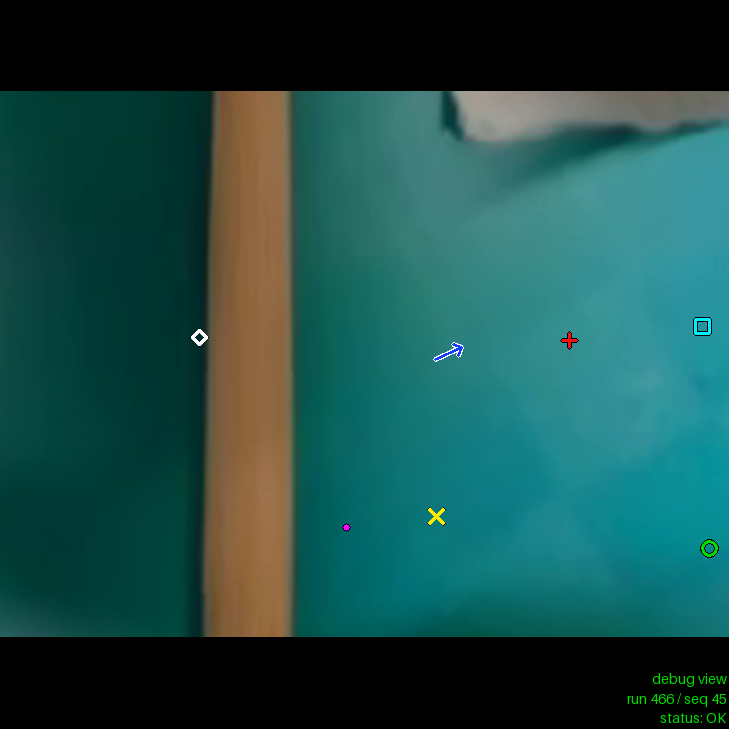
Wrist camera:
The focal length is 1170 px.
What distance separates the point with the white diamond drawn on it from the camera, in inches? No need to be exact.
4 inches.
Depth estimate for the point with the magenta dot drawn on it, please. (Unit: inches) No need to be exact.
4 inches.
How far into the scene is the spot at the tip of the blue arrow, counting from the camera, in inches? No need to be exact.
4 inches.
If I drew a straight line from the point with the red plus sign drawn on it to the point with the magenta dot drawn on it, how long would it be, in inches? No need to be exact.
1 inch.
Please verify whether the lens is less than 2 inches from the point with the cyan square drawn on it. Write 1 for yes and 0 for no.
0
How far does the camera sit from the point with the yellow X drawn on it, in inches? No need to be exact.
4 inches.
